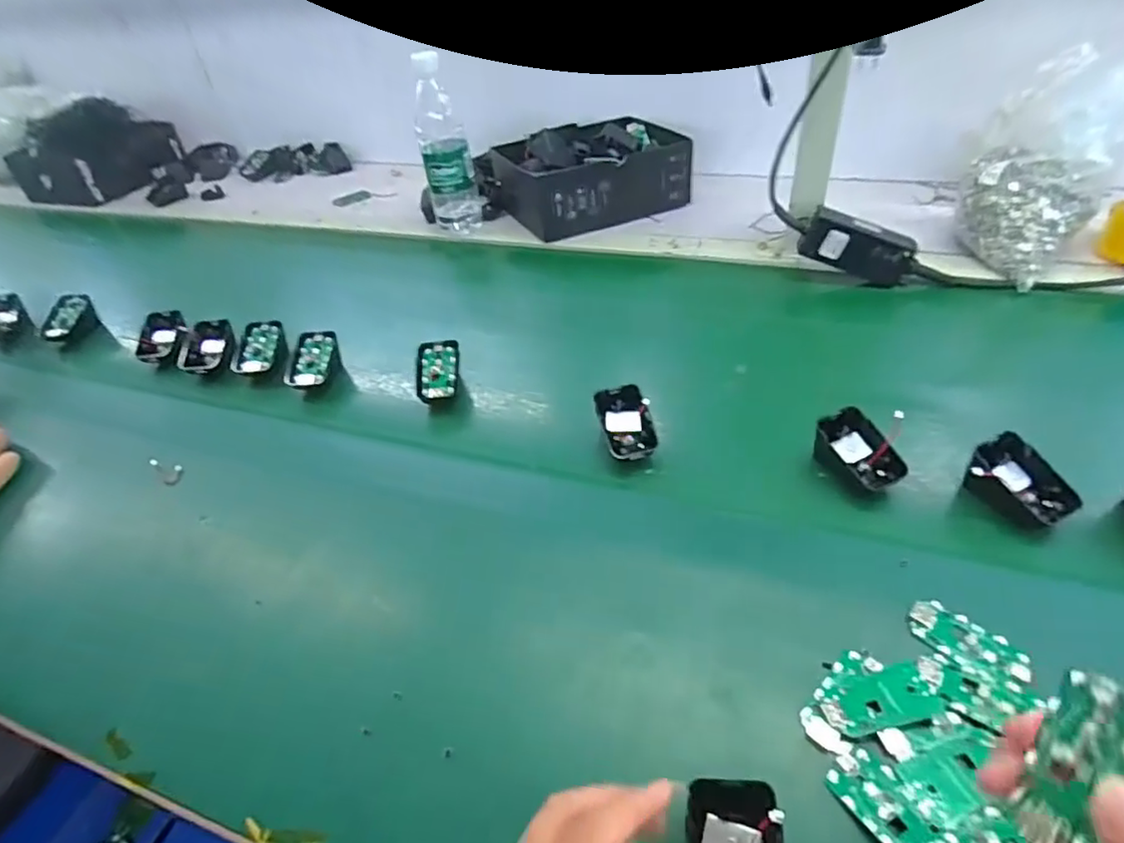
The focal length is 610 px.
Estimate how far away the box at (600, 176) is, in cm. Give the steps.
Opposite edges: (500, 198), (692, 149)
Actual size ≈ 29.2 cm
Size in the image = √((692 - 500)² + (198 - 149)²) = 198 px
Distance = focal length · actual size / size in the image = 610 · 29.2 / 198 = 90.0 cm
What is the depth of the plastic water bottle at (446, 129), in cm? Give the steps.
Opposite edges: (421, 50), (465, 232)
Actual size ≈ 25.9 cm
Size in the image = √((465 - 421)² + (232 - 50)²) = 187 px
Distance = focal length · actual size / size in the image = 610 · 25.9 / 187 = 84.5 cm
